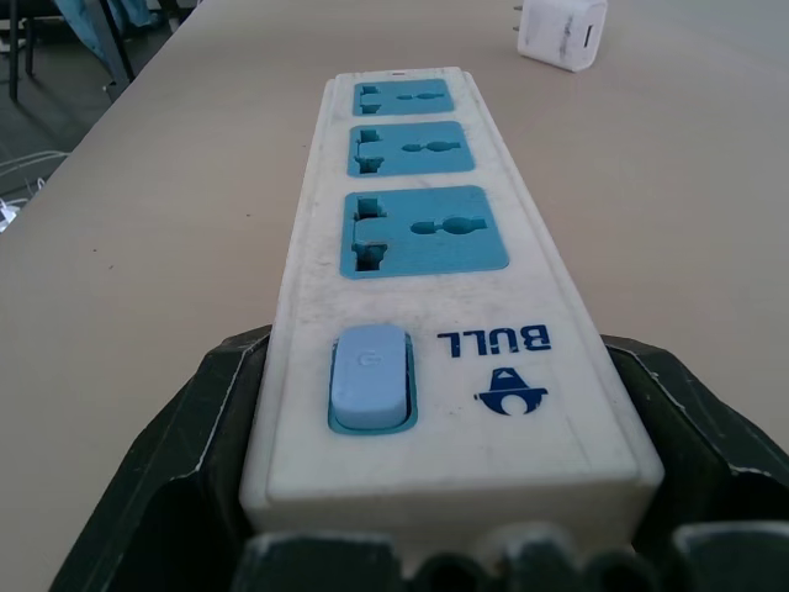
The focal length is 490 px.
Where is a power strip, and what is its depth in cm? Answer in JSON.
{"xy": [445, 406], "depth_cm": 7.0}
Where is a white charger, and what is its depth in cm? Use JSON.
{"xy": [560, 31], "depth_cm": 28.2}
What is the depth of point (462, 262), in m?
0.095
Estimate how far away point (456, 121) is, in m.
0.147
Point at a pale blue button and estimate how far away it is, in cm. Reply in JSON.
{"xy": [367, 379], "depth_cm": 6.9}
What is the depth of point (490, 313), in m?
0.083
